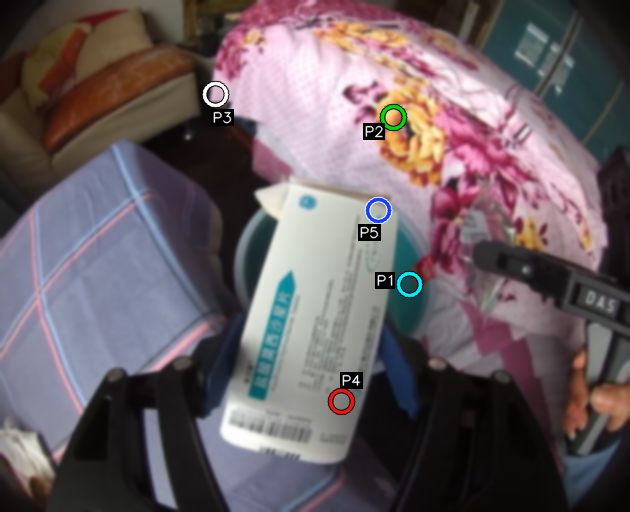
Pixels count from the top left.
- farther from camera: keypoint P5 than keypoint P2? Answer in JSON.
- {"answer": false}
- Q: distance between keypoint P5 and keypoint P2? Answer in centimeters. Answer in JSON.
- {"answer_cm": 19.6}
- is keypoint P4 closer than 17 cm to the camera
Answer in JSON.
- {"answer": true}
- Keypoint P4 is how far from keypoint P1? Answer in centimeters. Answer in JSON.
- {"answer_cm": 25.1}
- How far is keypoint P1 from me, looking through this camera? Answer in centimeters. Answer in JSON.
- {"answer_cm": 30.8}
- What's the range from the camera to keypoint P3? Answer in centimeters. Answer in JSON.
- {"answer_cm": 45.1}
